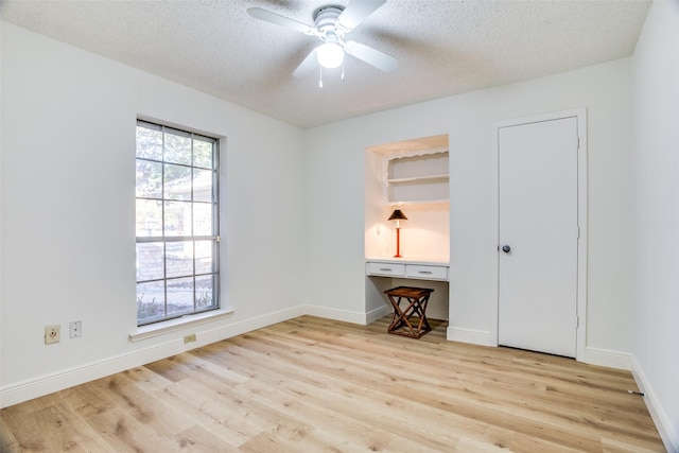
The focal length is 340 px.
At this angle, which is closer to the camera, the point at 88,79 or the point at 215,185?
the point at 88,79

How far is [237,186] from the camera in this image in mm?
3543

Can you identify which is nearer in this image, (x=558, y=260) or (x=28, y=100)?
(x=28, y=100)

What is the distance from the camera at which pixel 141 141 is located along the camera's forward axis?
2.89m

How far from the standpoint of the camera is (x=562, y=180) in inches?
110

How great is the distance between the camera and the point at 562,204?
280cm

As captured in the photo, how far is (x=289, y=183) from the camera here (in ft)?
13.7

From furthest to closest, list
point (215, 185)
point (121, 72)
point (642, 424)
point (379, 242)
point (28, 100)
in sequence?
point (379, 242) > point (215, 185) > point (121, 72) > point (28, 100) > point (642, 424)

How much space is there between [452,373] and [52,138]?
10.7 ft

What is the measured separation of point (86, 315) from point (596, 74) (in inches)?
167

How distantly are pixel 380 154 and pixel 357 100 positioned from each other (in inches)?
37.3

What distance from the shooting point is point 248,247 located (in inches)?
145

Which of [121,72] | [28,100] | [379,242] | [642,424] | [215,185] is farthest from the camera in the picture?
[379,242]

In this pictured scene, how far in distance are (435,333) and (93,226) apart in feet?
10.4

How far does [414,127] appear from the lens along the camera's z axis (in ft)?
11.8

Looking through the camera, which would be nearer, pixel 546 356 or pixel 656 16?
pixel 656 16

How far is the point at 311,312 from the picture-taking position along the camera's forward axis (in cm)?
434

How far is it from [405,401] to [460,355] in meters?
0.98

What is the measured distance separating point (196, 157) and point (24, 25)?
4.73ft

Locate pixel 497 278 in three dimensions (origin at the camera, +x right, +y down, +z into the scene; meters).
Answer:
(1.42, 0.47, 3.09)

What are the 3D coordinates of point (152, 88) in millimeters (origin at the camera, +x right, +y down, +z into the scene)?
(-1553, -1144, 2838)

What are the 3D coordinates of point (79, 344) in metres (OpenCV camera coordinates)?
(-1.83, 0.83, 2.40)

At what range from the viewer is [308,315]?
14.1 feet
